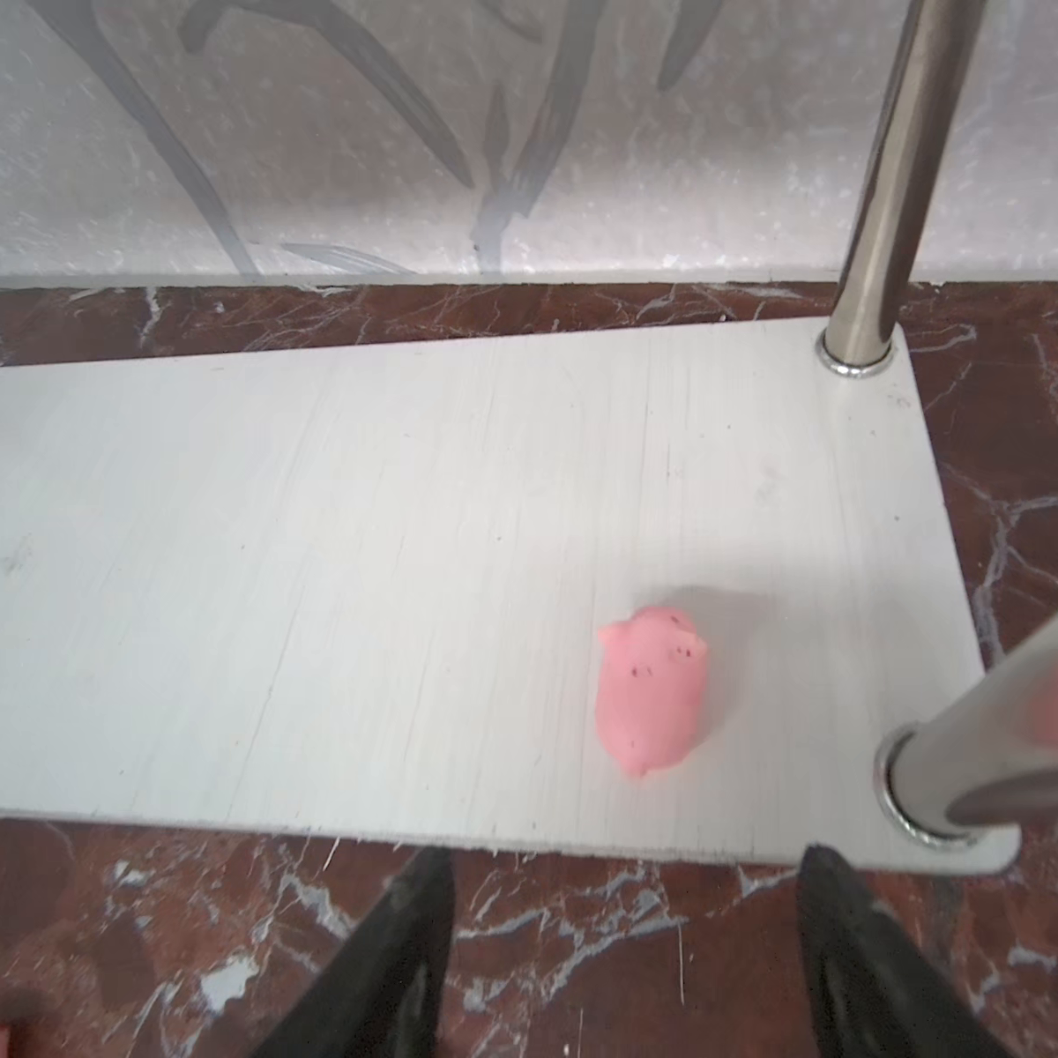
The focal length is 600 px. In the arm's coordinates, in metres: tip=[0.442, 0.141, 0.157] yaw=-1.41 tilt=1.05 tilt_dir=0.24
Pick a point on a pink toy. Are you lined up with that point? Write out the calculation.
Pink toy: pixel (649, 703)
Where the gripper would land if lowered straight down: (668, 913)
Offset right in the picture ≈ 0.002 m
Offset up in the picture ≈ 0.043 m
Picture right, in the arm's axes = (cos(yaw), sin(yaw)) = (cos(-1.41), sin(-1.41)) = (0.160, -0.987)
Picture up, in the arm's axes = (-sin(yaw), cos(yaw)) = (0.987, 0.160)
Move = offset right × picture right + offset up × picture up = 0.002 × (0.160, -0.987) + 0.043 × (0.987, 0.160) = (0.043, 0.005) m
New position = tip + move = (0.442, 0.141) + (0.043, 0.005) = (0.485, 0.146) m
Distance to move = √(0.043² + 0.005²) = 0.043 m
Lined up (within 0.02 m)? 0.043 ≥ 0.02, so no
